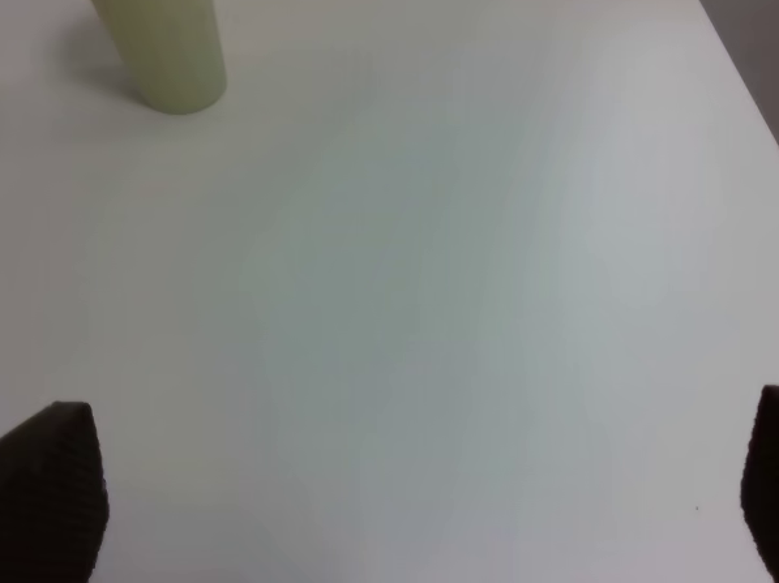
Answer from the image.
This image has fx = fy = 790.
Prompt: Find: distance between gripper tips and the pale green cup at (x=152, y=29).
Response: Looks like 383 mm.

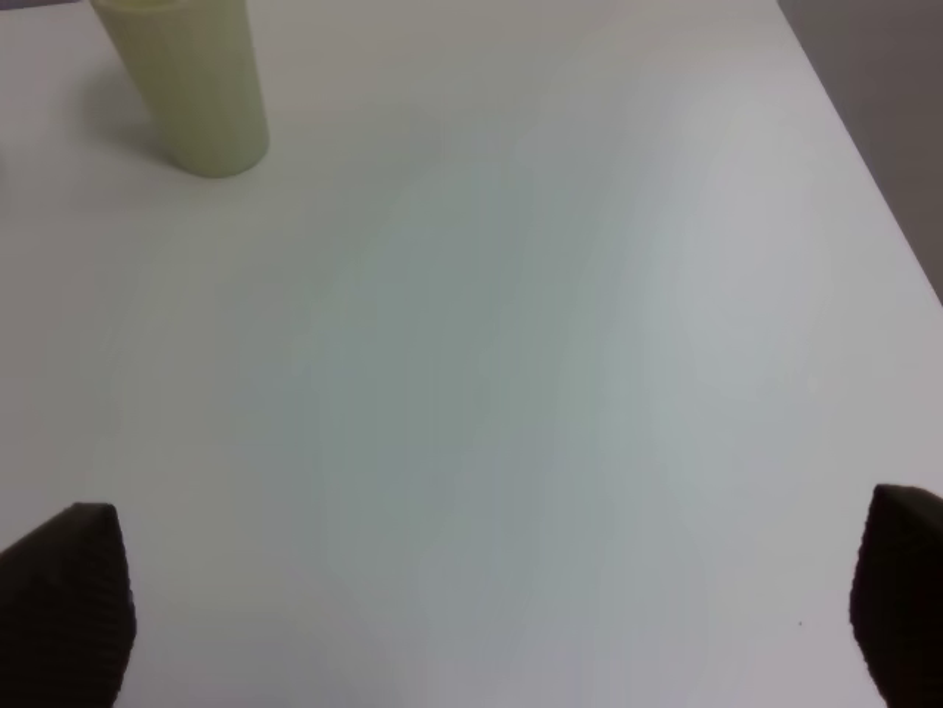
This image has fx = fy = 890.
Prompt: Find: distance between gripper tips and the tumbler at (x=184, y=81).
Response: Looks like 383 mm.

